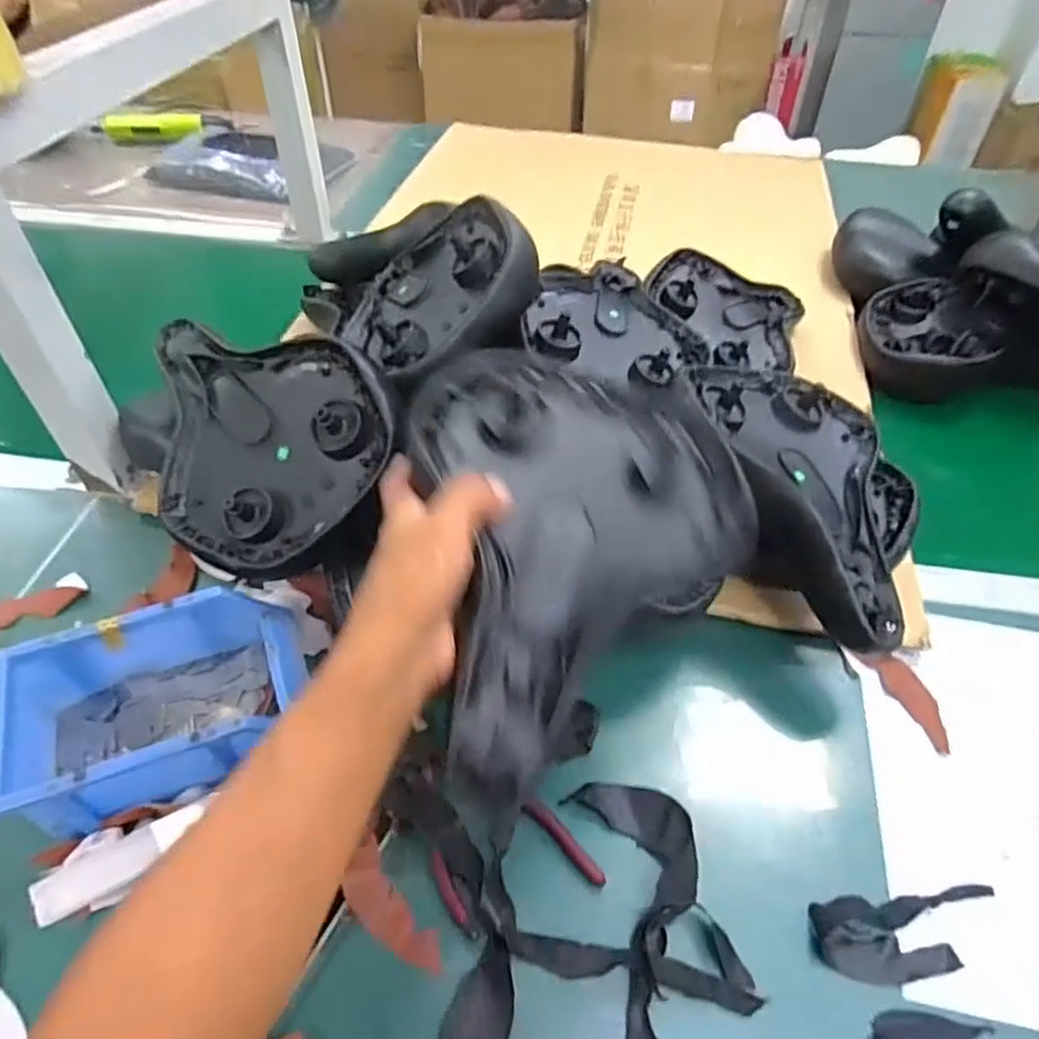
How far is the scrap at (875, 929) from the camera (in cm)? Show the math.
Endpoints: (808, 914), (993, 895)
Real size ≈ 11.2 cm
Size in the image = √((993 - 808)² + (914 - 895)²) = 186 px
Focal length ≈ 670 px
Depth = focal length · real size / size in the image = 670 · 11.2 / 186 = 40.3 cm
